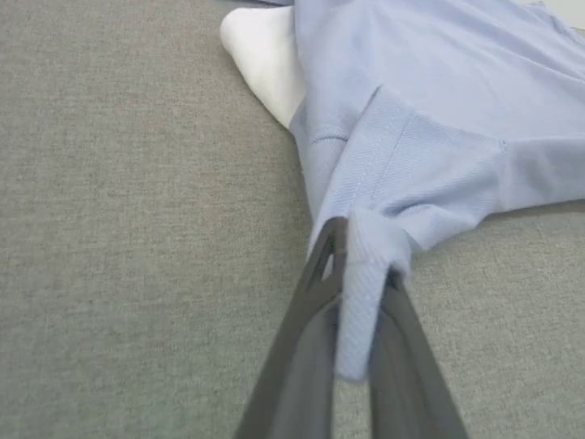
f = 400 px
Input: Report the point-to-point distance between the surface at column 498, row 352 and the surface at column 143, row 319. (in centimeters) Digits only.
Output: 16.4
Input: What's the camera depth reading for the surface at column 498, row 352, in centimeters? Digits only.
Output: 18.7
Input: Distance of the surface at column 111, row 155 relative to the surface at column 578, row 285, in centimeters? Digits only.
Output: 26.4
